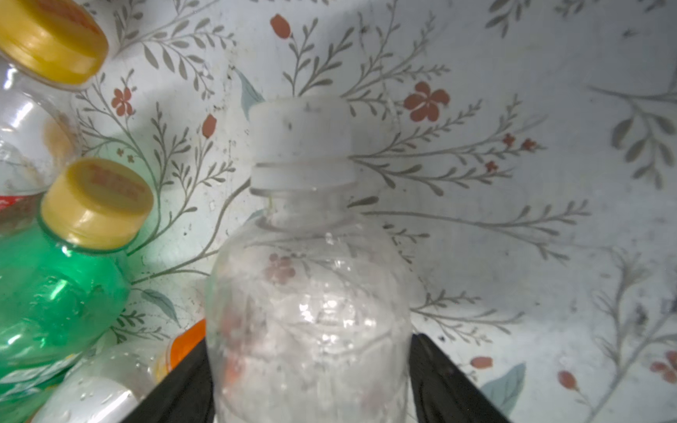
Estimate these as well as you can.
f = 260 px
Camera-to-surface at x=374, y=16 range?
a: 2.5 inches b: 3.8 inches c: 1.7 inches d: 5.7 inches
b
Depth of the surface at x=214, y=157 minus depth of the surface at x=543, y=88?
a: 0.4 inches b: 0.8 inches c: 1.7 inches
b
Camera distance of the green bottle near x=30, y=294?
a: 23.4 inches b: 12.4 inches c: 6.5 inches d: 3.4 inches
d
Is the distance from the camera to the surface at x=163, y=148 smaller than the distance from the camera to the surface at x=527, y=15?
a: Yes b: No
b
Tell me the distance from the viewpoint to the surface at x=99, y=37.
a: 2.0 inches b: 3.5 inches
b
